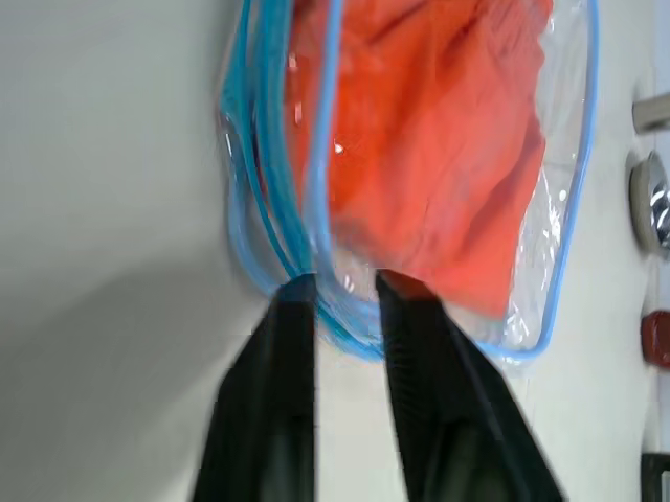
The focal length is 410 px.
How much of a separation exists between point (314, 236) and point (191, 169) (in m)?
0.040

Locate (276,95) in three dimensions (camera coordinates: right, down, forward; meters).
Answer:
(-0.012, -0.035, 0.093)

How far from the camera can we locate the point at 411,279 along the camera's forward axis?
0.298ft

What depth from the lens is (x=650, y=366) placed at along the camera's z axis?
1.642 ft

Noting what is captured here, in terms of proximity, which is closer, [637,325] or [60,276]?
[60,276]

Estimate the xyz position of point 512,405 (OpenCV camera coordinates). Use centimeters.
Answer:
(2.9, 2.5, 6.5)

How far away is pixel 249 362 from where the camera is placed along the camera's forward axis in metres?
0.071

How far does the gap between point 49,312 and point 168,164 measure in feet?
0.143

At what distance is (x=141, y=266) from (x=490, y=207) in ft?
0.490

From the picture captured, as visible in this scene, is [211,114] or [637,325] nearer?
[211,114]

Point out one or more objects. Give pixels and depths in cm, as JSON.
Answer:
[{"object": "blue edging", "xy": [324, 272], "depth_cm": 9.7}]

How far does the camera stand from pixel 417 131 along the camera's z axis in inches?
5.62

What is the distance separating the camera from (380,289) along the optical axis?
0.302 feet

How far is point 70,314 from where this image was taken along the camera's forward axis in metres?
0.087

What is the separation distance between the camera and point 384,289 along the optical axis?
3.53 inches

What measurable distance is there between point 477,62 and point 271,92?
0.117 metres

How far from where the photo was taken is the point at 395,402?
0.266ft

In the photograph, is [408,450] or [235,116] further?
[235,116]
